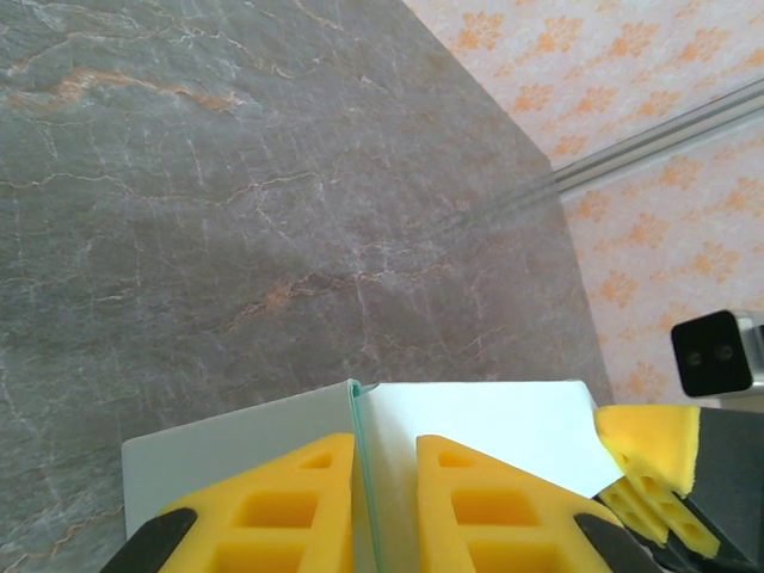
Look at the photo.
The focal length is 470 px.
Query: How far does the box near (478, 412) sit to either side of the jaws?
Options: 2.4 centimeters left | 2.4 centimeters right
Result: 2.4 centimeters right
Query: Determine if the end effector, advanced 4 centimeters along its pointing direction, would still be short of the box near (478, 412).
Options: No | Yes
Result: No
